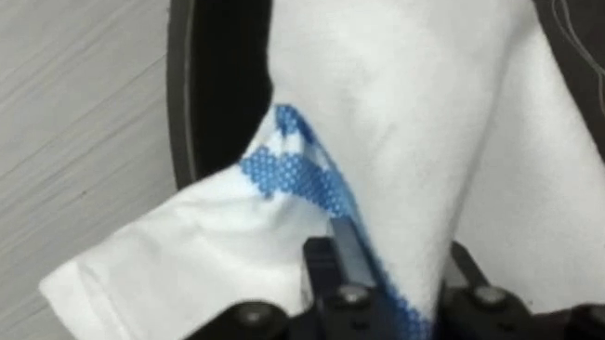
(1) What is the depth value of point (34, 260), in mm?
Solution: 268 mm
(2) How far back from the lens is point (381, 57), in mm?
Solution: 152 mm
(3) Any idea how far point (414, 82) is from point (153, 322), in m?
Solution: 0.096 m
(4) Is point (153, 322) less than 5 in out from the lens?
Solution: no
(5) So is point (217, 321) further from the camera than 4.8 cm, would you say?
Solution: yes
